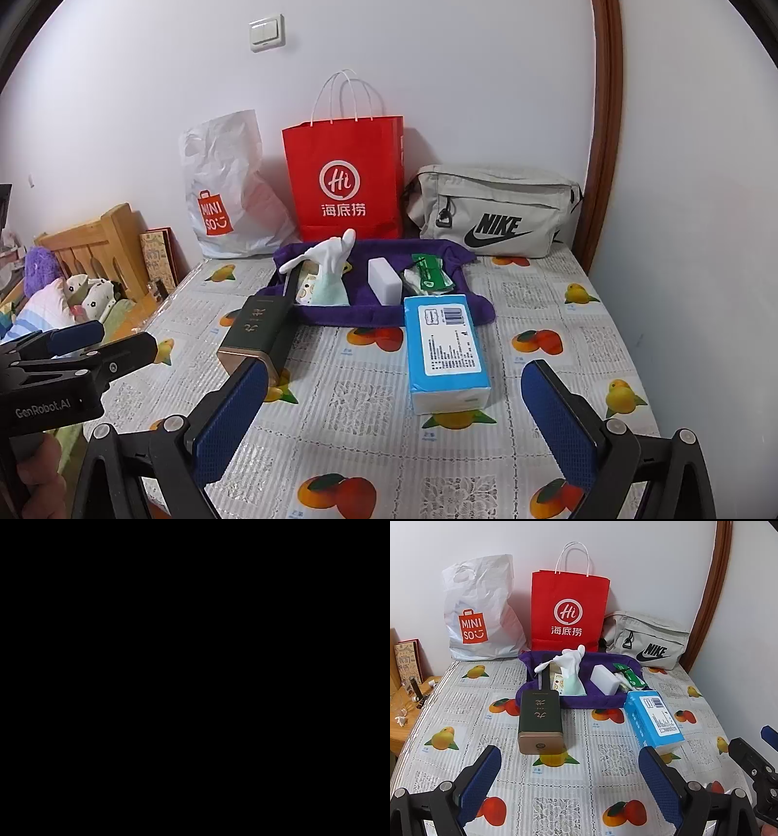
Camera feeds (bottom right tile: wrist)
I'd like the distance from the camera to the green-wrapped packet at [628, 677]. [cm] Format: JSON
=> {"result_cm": 50.6}
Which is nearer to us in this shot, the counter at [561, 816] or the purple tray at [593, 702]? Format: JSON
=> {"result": "counter"}
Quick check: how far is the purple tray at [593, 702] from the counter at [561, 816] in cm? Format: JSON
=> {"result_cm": 26.0}
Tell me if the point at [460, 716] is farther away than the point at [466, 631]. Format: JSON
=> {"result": false}
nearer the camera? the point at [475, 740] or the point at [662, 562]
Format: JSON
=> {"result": "point at [475, 740]"}
